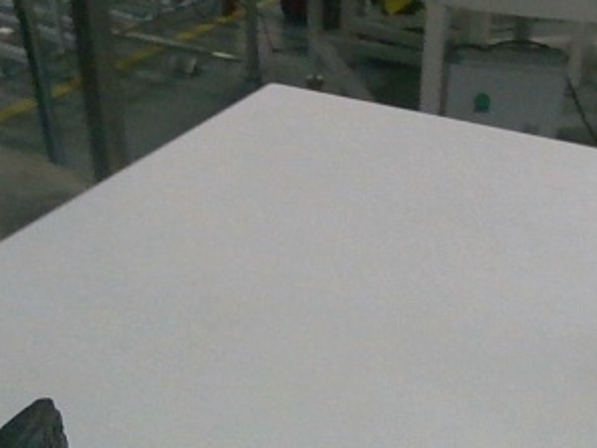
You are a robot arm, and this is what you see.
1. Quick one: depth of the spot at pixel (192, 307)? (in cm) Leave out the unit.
55.0
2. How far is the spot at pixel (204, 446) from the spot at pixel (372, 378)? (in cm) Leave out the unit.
10.8
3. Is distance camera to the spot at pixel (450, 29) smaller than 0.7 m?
no
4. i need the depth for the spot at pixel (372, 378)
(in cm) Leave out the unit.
48.3
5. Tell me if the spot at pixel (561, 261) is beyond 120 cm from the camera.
no
